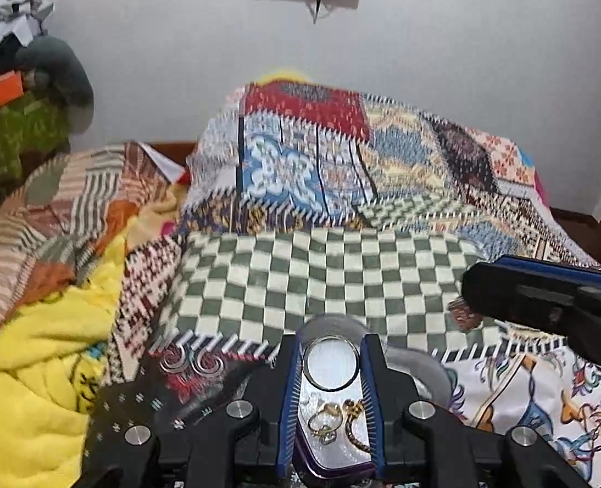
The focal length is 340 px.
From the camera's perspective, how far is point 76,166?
2.418 feet

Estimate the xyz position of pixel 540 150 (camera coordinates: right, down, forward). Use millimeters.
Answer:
(1278, -529, 1437)

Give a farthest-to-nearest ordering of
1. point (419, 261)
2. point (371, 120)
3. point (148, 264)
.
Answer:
point (371, 120), point (148, 264), point (419, 261)

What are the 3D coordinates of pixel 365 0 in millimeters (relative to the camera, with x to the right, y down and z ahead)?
(221, -945, 1040)

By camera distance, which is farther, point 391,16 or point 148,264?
point 391,16

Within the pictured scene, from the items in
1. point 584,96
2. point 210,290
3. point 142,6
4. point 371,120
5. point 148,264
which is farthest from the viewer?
point 584,96

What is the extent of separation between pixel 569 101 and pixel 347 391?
1917 mm

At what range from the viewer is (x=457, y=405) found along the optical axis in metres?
0.20

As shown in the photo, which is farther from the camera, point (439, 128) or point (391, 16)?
point (391, 16)

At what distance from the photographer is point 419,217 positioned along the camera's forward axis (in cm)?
40.7

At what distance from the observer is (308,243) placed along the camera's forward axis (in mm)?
279

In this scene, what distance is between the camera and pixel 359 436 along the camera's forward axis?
15.0 centimetres

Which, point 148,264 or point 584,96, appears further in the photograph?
point 584,96

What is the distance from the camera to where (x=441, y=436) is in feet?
0.20

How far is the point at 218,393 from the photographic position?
0.18 metres

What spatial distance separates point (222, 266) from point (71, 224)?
0.60 metres

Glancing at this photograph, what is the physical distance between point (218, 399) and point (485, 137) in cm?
81.7

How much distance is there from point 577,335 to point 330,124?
576mm

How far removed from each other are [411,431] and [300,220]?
0.38m

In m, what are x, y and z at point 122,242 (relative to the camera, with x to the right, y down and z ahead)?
(-0.252, -0.005, 0.430)

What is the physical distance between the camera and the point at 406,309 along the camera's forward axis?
23.3 cm

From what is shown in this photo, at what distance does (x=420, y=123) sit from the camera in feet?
2.12

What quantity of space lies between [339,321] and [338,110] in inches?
20.24
